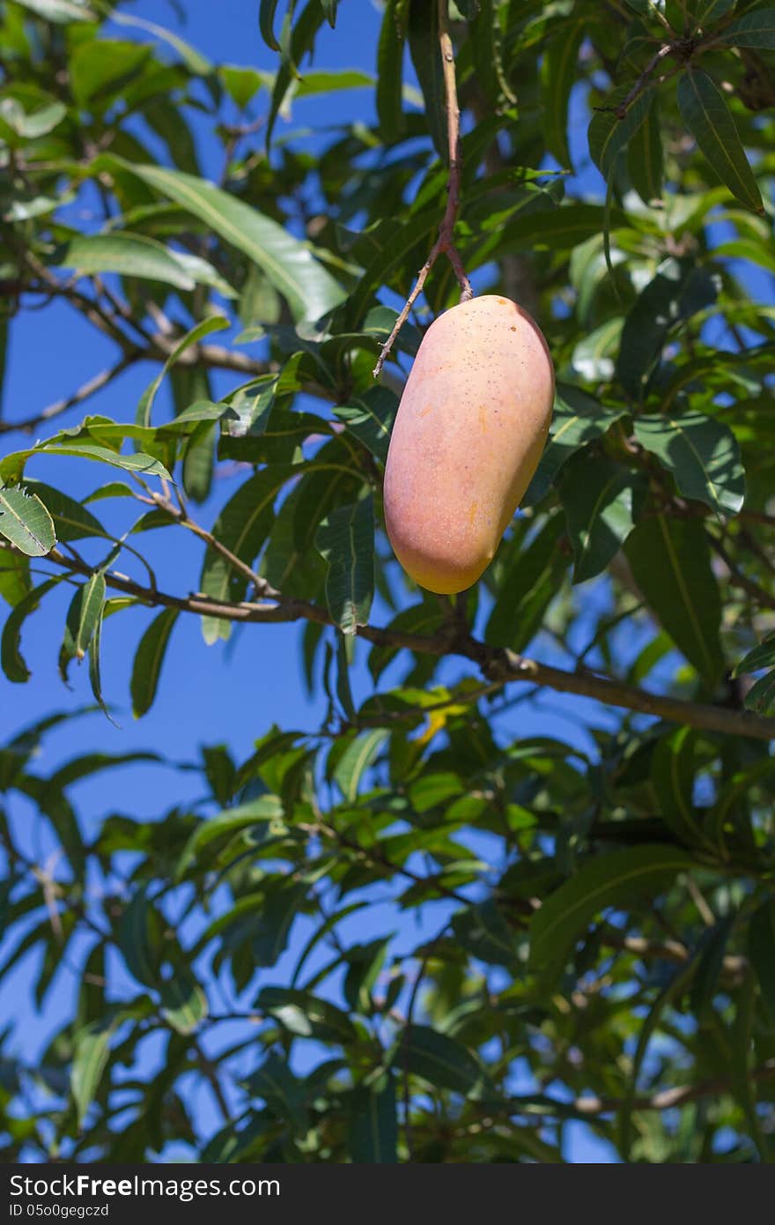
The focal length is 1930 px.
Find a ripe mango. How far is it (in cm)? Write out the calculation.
Pixel: (465, 441)
Endpoints: (429, 588), (502, 299)
Size in the image = √((502 − 429)² + (588 − 299)²) = 298 px
True size ≈ 13.5 cm
Depth = focal length × true size / size in the image = 1930 × 13.5 / 298 = 87.4 cm
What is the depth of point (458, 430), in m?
0.87
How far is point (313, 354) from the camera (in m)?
1.22
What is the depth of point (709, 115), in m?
1.10
